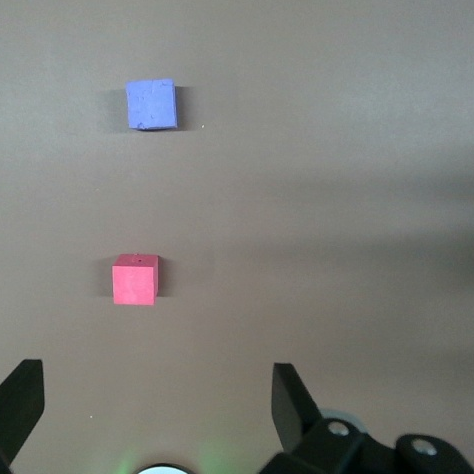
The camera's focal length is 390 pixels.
How far must I translate sideways so my jaws align with the block @ (150,96)?
Best guess: 0.033 m left.

Along the hand's up/down axis, how far is the block @ (150,96) from the gripper's pointing line?
It's 0.216 m up.

How far forward, along the gripper's axis, is the red-pink cube @ (134,269) from the tips of the jaws?
The red-pink cube @ (134,269): 0.394 m.

The block @ (150,96): still ahead of the fingertips after they advance 0.72 m in the direction they face?
nope

Tell me if the red-pink cube @ (134,269) is further right than the fingers.
nope

